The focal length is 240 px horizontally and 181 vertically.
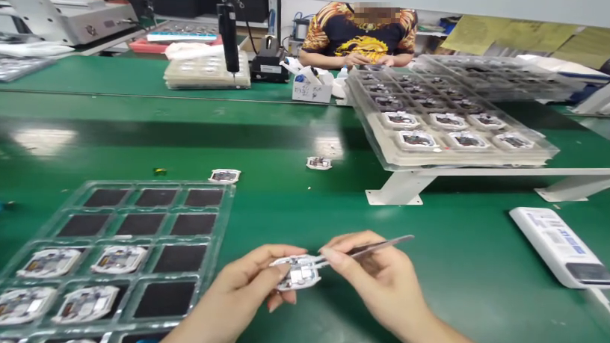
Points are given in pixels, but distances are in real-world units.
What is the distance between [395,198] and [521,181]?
0.312 metres

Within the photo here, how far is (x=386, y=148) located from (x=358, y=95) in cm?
16.3

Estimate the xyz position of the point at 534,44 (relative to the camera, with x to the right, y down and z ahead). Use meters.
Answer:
(0.582, -0.428, 0.515)

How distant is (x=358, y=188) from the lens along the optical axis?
45.1 centimetres

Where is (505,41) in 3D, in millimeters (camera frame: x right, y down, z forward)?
(499, -429, 509)

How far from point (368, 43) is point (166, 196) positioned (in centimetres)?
109.8

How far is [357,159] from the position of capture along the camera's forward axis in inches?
20.26

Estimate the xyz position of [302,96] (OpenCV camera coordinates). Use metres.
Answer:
(-0.006, -0.293, 0.655)

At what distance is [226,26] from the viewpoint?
1.640 feet

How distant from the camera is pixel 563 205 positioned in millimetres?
455

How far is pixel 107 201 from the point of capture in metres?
0.484

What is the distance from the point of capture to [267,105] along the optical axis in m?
0.732

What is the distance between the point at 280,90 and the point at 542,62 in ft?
2.859

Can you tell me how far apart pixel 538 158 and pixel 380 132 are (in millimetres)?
217

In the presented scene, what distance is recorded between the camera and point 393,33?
0.939 metres

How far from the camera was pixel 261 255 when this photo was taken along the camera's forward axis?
0.906 feet

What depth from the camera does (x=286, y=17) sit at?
208.9 cm
